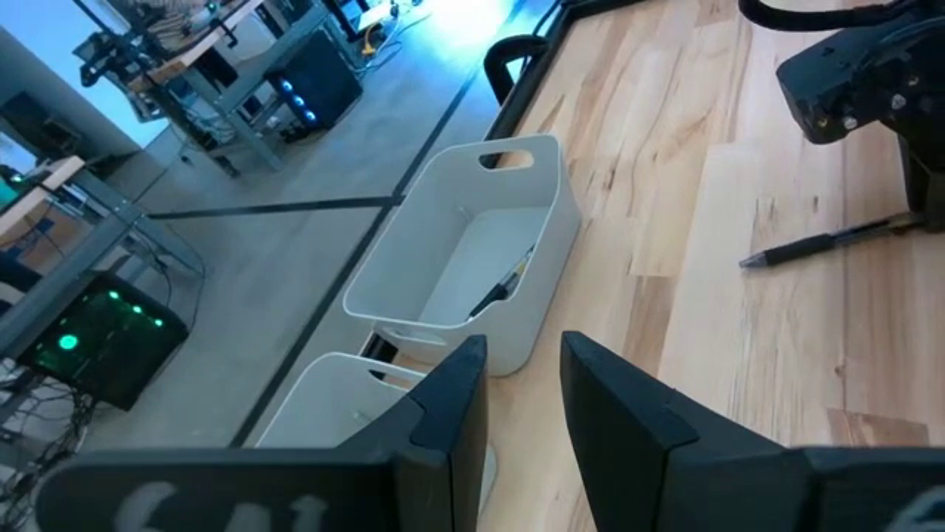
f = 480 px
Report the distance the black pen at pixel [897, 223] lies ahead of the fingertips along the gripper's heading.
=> 19.8 cm.
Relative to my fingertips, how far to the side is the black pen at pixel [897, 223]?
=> 25.6 cm to the right.
